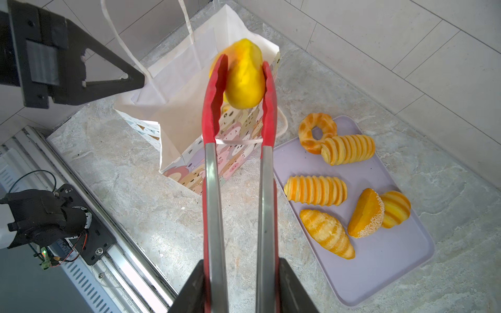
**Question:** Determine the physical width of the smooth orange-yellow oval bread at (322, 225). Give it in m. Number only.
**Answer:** 0.064

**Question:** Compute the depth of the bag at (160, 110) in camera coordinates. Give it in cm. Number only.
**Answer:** 26.7

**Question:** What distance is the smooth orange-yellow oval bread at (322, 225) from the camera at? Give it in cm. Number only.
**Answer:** 39.1

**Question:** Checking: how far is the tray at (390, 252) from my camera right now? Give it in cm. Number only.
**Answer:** 41.7

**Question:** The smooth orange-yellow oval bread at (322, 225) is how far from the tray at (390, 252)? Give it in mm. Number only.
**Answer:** 189

